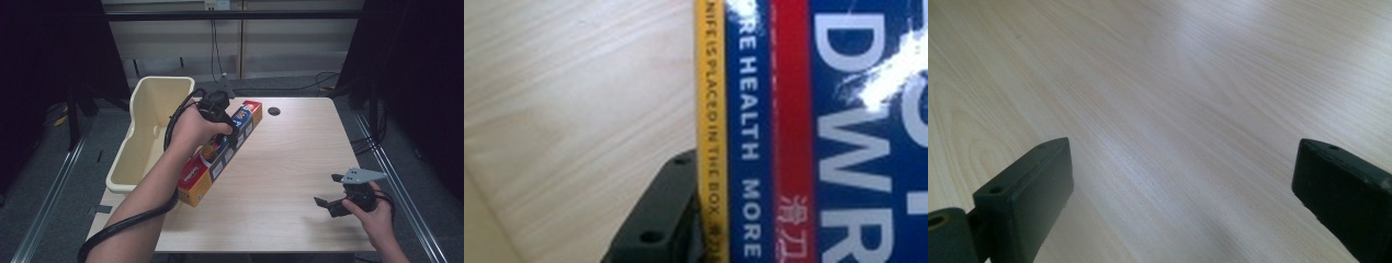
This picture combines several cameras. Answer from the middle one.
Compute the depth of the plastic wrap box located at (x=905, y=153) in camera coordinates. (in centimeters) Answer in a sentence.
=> From the viewpoint of this photo, the plastic wrap box located at (x=905, y=153) is 7.8 centimeters away.
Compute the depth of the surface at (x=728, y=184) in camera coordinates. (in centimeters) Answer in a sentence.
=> From the viewpoint of this photo, the surface at (x=728, y=184) is 8.2 centimeters away.
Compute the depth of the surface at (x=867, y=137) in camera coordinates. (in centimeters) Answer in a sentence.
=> From the viewpoint of this photo, the surface at (x=867, y=137) is 7.9 centimeters away.
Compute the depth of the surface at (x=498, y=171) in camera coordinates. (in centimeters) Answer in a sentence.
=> From the viewpoint of this photo, the surface at (x=498, y=171) is 29.3 centimeters away.
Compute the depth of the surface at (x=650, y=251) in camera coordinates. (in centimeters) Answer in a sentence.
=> From the viewpoint of this photo, the surface at (x=650, y=251) is 7.1 centimeters away.
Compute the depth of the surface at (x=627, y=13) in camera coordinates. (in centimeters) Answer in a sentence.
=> From the viewpoint of this photo, the surface at (x=627, y=13) is 29.1 centimeters away.
